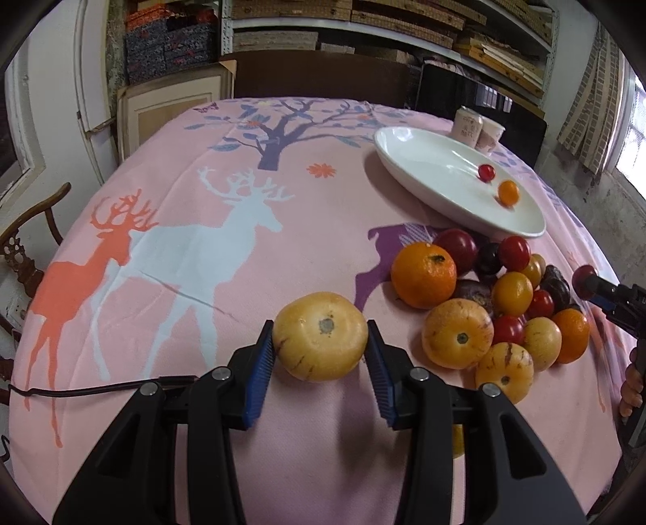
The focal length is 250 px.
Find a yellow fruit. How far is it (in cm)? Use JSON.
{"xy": [319, 336], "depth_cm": 10.0}
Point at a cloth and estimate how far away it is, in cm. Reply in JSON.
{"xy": [250, 206], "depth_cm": 21.0}
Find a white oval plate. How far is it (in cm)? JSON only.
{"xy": [431, 164], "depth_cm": 31.2}
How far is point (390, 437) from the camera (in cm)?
10.3
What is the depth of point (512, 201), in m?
0.250
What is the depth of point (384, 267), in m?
0.182
